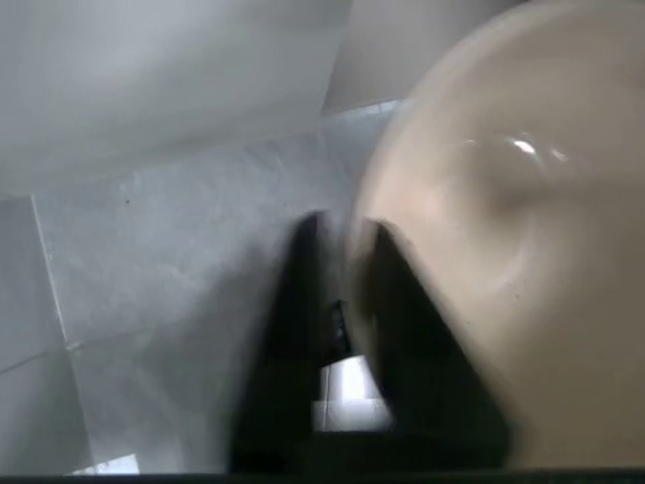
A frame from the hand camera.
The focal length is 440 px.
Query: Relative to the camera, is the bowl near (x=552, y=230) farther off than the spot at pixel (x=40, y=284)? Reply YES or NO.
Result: NO
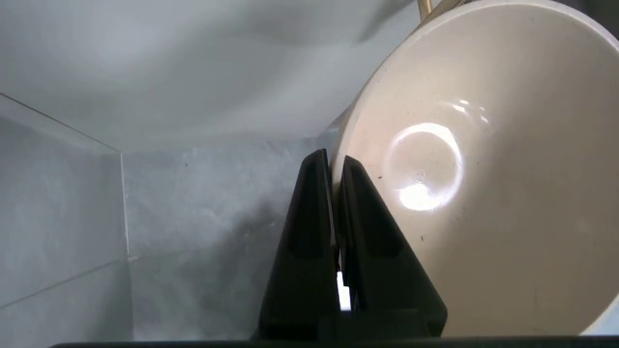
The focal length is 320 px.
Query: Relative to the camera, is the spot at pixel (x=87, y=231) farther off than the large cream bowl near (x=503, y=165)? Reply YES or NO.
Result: YES
